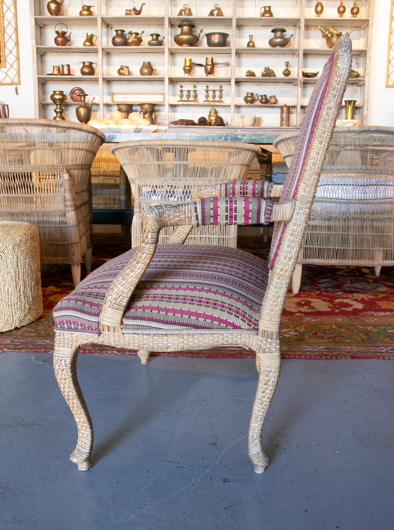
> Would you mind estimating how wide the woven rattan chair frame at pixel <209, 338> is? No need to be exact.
57 centimeters.
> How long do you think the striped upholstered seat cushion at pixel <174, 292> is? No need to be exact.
51 centimeters.
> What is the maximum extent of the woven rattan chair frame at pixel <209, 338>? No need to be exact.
117 centimeters.
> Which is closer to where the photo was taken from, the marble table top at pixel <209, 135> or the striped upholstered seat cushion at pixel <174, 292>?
The striped upholstered seat cushion.
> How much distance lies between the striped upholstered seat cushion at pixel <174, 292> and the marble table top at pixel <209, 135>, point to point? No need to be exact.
201 centimeters.
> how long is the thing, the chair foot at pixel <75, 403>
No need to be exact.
30 centimeters.
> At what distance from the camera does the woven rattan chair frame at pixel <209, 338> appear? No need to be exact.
146 centimeters.
